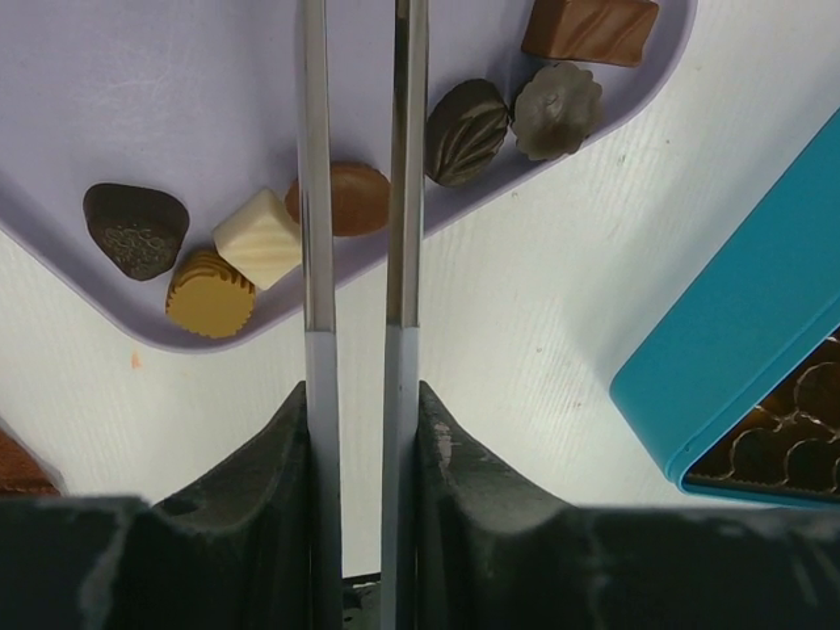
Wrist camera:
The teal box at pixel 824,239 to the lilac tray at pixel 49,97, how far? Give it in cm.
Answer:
27.6 cm
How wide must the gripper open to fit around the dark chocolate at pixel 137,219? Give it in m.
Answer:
0.030 m
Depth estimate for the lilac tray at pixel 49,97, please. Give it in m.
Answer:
0.167 m
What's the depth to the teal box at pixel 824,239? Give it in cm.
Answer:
21.5 cm
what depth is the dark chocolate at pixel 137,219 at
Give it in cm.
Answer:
18.0 cm
